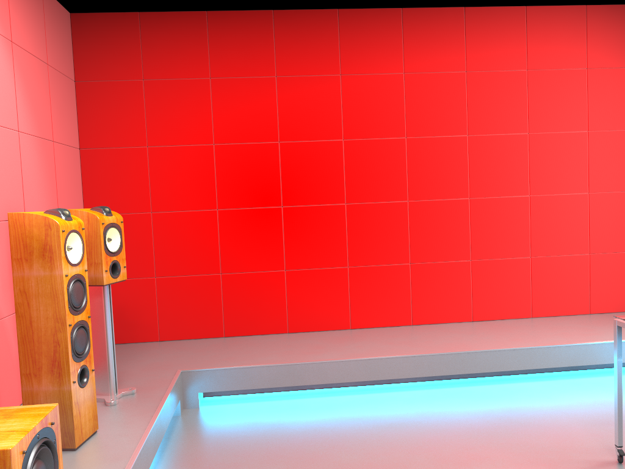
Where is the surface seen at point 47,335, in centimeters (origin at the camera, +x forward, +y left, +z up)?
(232, 113, -43)

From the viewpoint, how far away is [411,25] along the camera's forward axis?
4.22 metres

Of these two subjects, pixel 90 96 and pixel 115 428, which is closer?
pixel 115 428

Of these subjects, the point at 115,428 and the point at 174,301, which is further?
the point at 174,301

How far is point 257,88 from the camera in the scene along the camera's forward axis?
415cm

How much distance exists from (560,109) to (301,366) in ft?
9.55

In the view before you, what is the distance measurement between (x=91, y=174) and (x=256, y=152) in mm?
1251

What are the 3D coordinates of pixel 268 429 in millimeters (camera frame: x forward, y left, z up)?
(3078, 248, -1109)

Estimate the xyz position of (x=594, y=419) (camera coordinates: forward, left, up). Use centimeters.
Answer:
(302, -158, -103)

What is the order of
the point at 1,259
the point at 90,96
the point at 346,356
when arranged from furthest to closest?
the point at 90,96 → the point at 346,356 → the point at 1,259

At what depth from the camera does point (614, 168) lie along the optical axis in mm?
4422

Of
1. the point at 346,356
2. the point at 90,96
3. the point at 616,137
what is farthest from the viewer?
the point at 616,137

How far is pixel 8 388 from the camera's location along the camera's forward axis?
2.81 metres

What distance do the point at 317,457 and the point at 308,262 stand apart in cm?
178

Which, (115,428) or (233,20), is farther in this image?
(233,20)

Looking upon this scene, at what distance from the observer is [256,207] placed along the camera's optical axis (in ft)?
13.8

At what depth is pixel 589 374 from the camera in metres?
3.76

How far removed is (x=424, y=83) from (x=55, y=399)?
11.0 ft

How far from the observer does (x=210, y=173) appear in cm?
415

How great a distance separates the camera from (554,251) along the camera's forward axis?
174 inches

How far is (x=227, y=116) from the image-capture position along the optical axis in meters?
4.14

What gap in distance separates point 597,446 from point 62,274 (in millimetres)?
2667

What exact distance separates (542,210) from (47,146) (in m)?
3.70
